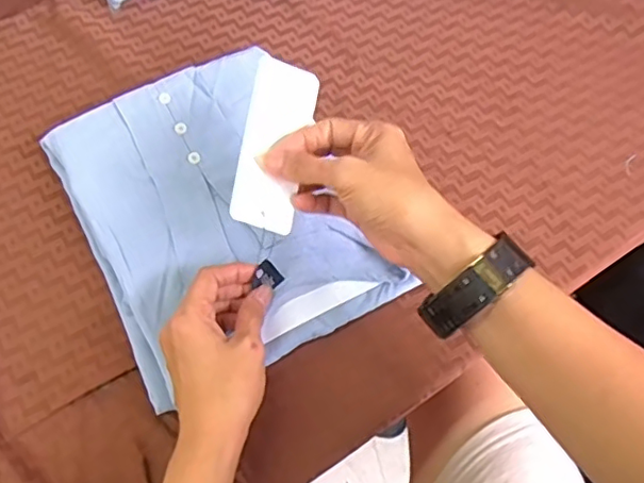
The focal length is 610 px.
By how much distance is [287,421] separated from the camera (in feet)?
1.481

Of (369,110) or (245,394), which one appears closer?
(245,394)

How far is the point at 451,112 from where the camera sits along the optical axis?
593 mm

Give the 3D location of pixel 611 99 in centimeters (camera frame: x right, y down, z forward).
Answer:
(27.8, -13.7, 60.4)

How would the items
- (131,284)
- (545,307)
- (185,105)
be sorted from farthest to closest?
(185,105) > (131,284) > (545,307)

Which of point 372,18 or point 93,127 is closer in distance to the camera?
point 93,127

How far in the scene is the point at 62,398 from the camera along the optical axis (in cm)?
45.2

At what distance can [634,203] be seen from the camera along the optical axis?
54.9 centimetres

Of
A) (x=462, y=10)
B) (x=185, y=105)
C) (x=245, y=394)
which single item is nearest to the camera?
(x=245, y=394)

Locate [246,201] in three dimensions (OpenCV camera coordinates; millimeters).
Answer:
(-51, -27, 411)

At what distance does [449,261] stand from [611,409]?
0.377 ft

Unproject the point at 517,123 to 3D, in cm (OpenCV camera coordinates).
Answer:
(18.4, -11.1, 58.9)

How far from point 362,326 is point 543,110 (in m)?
0.286

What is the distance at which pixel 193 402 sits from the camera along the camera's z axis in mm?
390

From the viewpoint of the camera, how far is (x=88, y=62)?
23.60 inches

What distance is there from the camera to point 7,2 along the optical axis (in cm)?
62.6

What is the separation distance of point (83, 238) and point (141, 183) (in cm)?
7.4

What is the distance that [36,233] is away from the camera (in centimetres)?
51.7

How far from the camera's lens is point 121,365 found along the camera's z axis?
1.529 ft

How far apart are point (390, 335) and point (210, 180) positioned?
0.194 m

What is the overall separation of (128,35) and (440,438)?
0.501 meters

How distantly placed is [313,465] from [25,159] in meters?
0.373
